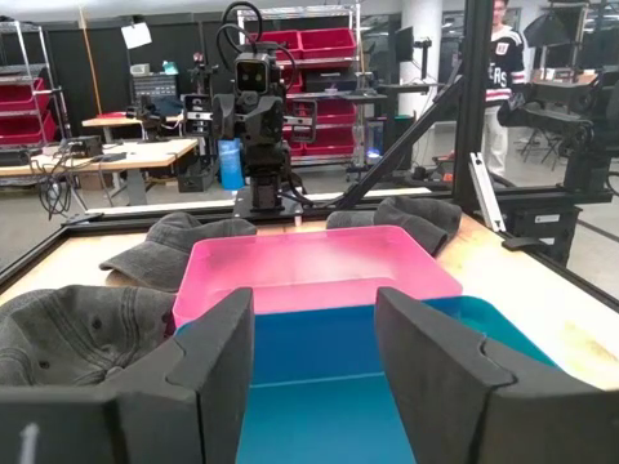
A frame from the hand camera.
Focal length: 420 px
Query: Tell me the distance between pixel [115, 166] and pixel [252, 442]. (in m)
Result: 1.96
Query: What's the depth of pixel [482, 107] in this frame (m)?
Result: 0.75
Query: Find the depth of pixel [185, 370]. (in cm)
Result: 6
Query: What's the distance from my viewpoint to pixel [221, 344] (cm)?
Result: 7
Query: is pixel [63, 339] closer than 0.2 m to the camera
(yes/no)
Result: No.
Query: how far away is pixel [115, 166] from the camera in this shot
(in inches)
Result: 78
